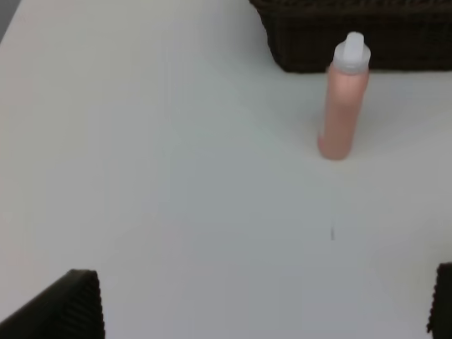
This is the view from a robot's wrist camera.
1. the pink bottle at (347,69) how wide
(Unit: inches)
1.1 inches
